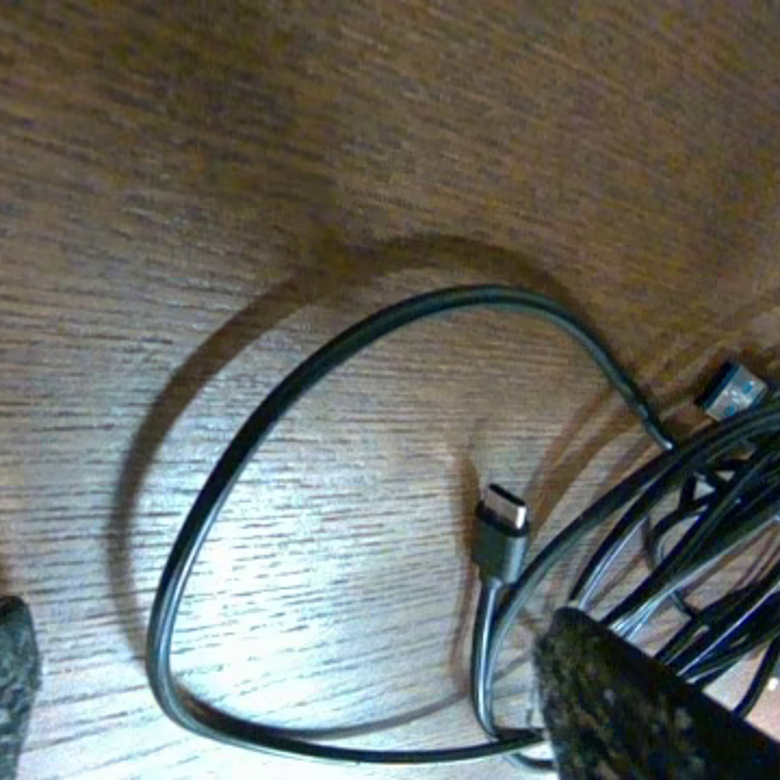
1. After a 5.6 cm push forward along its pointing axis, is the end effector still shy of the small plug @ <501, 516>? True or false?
false
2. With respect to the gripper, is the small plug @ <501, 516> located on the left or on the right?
right
